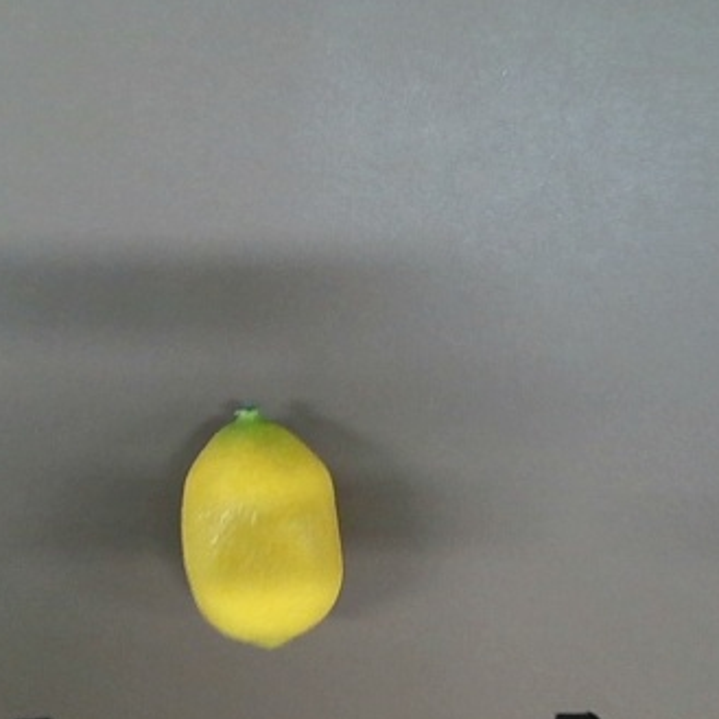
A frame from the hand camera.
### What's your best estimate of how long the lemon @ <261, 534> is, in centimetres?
About 9.2 centimetres, I think.

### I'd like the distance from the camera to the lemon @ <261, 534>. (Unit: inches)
Depth: 11.9 inches.

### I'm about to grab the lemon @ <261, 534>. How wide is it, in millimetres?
Best guess: 60 millimetres.

